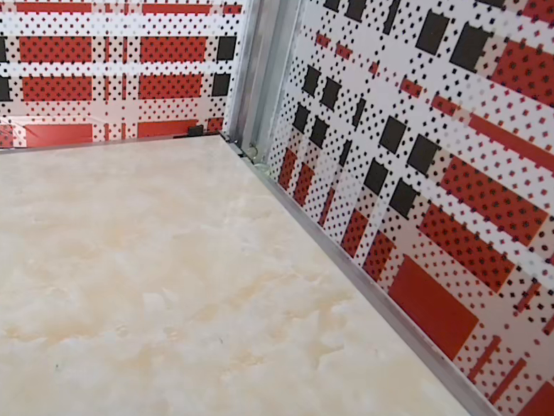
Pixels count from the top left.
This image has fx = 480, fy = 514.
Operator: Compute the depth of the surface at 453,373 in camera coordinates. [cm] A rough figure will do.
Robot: 37 cm
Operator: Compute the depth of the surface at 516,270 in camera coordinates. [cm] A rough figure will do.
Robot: 34 cm
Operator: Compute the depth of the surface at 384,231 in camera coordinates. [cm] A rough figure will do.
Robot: 42 cm
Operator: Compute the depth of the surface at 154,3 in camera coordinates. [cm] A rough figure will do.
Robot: 46 cm
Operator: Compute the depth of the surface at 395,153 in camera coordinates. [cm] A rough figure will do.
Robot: 41 cm
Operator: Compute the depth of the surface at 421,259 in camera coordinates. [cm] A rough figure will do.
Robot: 40 cm
